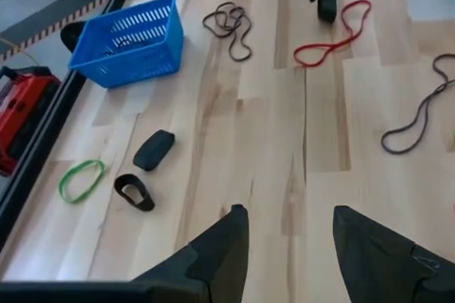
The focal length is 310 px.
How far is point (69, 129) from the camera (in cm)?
43.7
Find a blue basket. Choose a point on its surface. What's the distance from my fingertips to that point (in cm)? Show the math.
Where the fingertips would meet: pixel (292, 218), depth ≈ 11.0 cm
Blue basket: pixel (128, 30), depth ≈ 48.4 cm
Ahead = object depth - fingertip depth = 48.4 - 11.0 = 37.4 cm
Right of the fingertips ≈ -22.8 cm
Down from the fingertips ≈ -23.5 cm
Straight-line distance = √(ahead² + right² + down²) = √(37.4² + (-22.8)² + (-23.5)²) = 49.7 cm
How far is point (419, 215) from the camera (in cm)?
26.0
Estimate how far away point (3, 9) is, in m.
2.93
